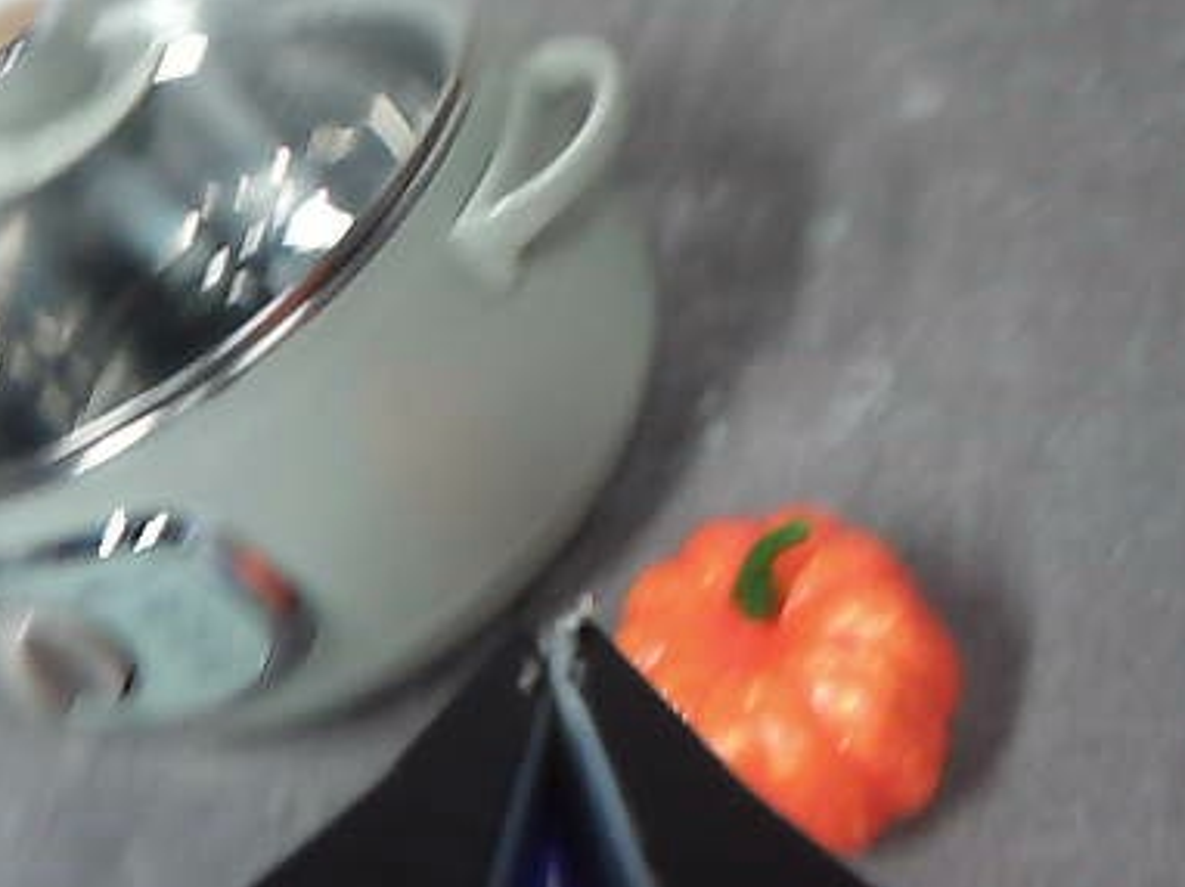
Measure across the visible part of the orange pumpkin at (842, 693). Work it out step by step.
Actual span ≈ 7.9 cm
Edges: (695, 535), (931, 789)
Span in the image = √((931 - 695)² + (789 - 535)²) = 347 px
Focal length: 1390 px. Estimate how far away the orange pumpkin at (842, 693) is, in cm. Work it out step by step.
Depth = focal length × actual span / span in the image = 1390 × 7.9 / 347 = 31.6 cm
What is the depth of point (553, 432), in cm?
38.4
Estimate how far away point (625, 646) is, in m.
0.333
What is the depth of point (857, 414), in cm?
41.1
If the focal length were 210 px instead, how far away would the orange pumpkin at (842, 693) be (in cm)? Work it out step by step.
Depth = focal length × actual span / span in the image = 210 × 7.9 / 347 = 4.8 cm
